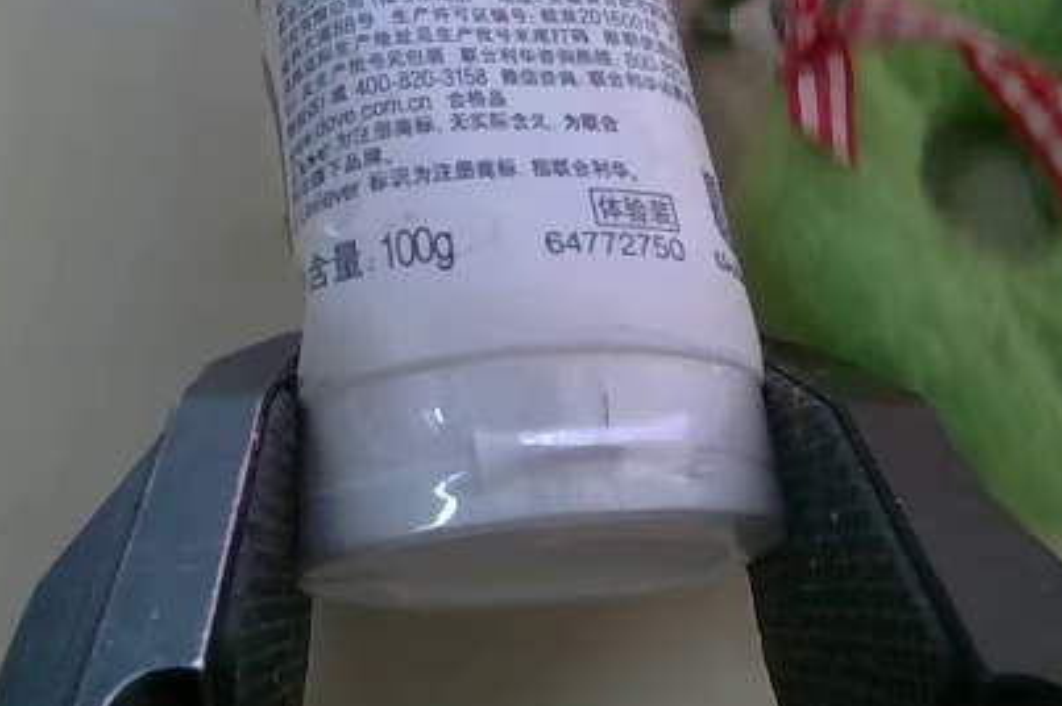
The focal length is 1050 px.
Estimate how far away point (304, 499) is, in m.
0.079
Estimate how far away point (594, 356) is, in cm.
7.5
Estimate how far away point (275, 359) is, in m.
0.089
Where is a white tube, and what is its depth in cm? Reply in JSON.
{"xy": [467, 140], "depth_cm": 8.3}
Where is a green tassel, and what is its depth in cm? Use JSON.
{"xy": [1026, 256], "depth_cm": 11.4}
